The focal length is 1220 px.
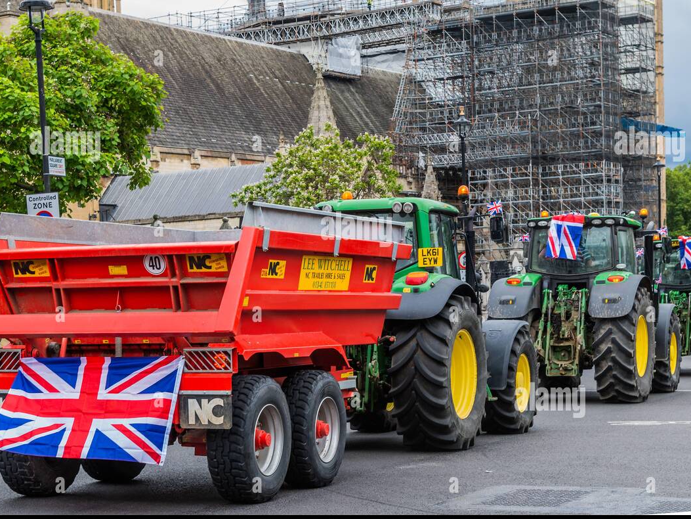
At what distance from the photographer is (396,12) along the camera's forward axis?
246 feet

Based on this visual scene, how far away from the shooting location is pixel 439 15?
238 feet

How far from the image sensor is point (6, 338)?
952cm

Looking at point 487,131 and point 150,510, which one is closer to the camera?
point 150,510

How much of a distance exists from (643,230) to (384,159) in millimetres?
26781

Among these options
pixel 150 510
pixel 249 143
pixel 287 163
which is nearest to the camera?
pixel 150 510

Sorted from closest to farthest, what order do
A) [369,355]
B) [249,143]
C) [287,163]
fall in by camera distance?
[369,355] < [287,163] < [249,143]

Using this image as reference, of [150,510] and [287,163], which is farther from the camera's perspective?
[287,163]

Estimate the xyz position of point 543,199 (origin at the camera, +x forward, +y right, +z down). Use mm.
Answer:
(65973, 10687, -3249)

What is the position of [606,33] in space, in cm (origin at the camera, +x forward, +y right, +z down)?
(6589, 1412, -1218)

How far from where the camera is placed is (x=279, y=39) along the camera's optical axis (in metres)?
79.5

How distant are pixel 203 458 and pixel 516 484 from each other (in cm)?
360

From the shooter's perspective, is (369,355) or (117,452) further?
(369,355)

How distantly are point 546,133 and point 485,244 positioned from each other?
6780 mm

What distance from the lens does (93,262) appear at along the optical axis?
931 centimetres

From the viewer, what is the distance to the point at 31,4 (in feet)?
65.8

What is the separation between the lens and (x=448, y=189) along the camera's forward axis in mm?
71265

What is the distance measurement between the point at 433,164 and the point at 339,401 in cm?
5885

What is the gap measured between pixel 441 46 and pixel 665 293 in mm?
47414

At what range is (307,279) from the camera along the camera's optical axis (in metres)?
9.74

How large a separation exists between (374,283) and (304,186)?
32490mm

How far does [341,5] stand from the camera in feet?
259

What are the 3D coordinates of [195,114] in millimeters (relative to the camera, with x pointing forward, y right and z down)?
(61888, -7606, -7325)
